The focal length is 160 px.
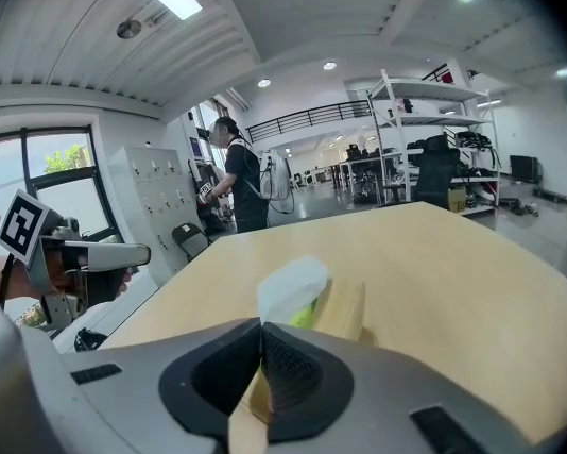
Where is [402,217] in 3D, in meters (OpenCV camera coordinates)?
(0.429, -0.041, 0.518)

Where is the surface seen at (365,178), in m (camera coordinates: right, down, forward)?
(2.149, -1.292, 3.975)

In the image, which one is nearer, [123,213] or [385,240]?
[385,240]

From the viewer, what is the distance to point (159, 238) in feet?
4.798

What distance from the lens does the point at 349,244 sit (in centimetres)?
44.0

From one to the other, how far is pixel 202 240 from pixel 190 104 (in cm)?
217.0

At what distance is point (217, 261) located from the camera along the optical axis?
1.719 feet

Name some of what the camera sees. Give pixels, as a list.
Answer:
- box (345,309)
- tissue (291,287)

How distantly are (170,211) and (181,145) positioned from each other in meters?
1.712

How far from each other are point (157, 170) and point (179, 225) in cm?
73.8

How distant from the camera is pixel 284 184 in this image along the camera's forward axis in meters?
1.294

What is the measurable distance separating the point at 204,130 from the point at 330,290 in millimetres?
4602

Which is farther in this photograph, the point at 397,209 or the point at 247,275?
the point at 397,209

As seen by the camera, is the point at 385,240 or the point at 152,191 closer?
the point at 385,240

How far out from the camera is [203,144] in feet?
11.210

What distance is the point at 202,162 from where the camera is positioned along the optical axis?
117.47 inches

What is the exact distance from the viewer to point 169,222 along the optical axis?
163.4 centimetres

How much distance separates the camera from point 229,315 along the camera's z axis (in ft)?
0.899
